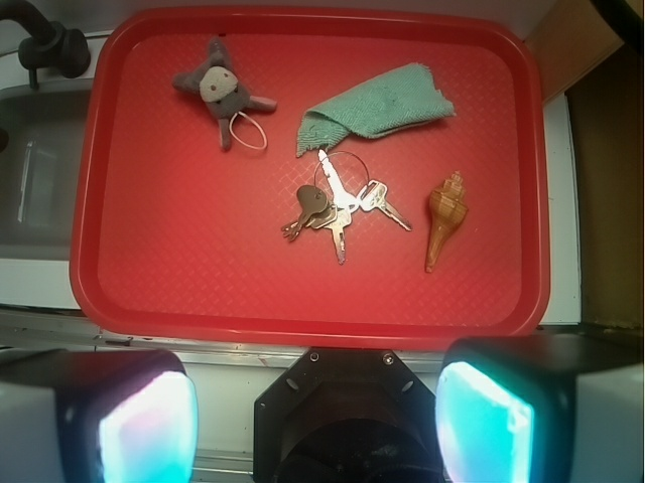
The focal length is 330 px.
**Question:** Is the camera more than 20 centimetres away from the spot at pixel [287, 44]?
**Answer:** yes

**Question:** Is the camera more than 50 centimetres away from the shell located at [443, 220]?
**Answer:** no

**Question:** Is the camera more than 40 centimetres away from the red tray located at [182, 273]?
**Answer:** no

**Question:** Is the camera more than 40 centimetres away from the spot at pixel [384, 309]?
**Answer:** no

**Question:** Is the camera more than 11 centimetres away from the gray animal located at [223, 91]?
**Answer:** yes

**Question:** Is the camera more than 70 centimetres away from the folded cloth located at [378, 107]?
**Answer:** no

